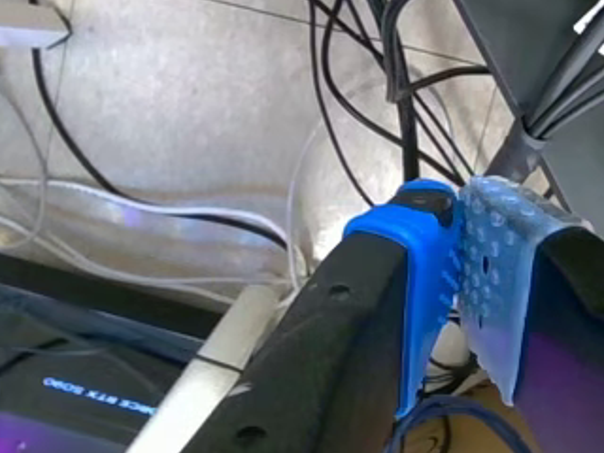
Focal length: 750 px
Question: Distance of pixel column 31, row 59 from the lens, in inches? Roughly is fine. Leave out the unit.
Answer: 37

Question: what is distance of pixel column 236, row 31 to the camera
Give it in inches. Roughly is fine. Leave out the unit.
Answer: 35

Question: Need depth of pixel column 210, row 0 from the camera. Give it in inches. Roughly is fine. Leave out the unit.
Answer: 35

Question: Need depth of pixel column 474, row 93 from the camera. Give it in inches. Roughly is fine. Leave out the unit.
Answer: 34

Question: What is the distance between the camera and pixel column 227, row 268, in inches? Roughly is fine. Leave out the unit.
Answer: 39

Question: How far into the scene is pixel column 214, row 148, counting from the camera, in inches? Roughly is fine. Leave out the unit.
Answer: 37

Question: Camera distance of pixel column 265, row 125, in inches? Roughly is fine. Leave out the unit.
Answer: 36

